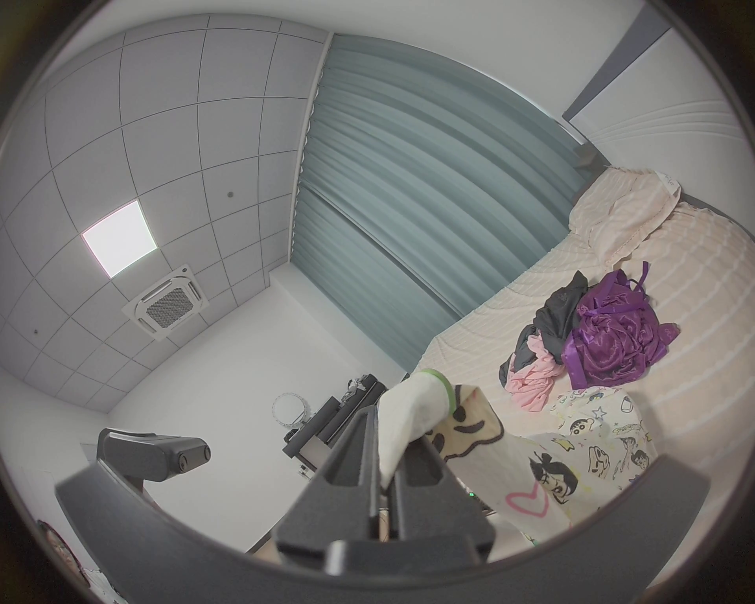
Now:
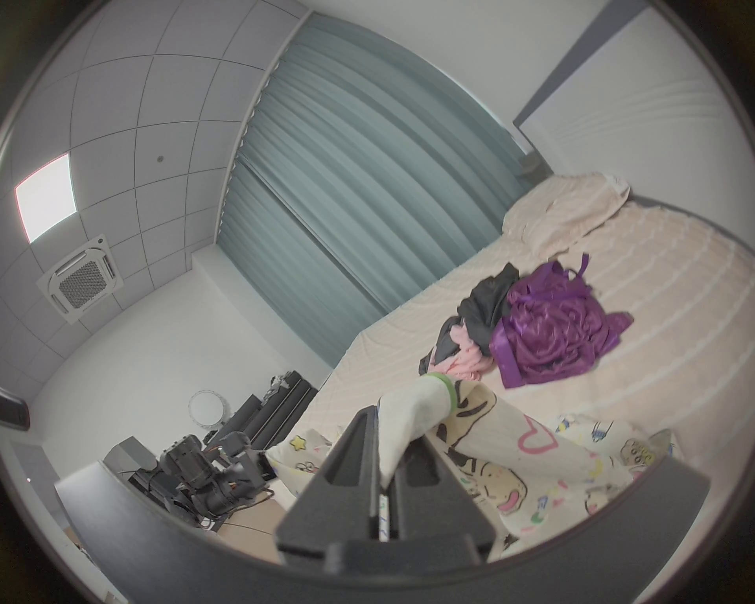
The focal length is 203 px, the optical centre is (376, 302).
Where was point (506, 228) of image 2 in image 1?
[572, 227]
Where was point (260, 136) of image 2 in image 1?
[317, 161]
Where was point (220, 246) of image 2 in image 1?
[294, 264]
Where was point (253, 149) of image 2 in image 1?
[314, 173]
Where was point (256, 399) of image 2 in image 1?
[335, 401]
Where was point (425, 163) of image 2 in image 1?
[483, 167]
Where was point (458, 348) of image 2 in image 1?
[534, 357]
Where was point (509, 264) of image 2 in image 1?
[578, 273]
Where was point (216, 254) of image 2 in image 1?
[291, 271]
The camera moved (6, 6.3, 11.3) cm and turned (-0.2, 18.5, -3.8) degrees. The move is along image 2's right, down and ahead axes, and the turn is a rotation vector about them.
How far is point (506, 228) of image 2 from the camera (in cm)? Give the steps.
In image 1: (572, 227)
Lens distortion: too large to triangulate
Depth by eye ≈ 98.9 cm
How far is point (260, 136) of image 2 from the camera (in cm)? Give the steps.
In image 1: (317, 161)
Lens distortion: too large to triangulate
Depth by eye ≈ 155.9 cm
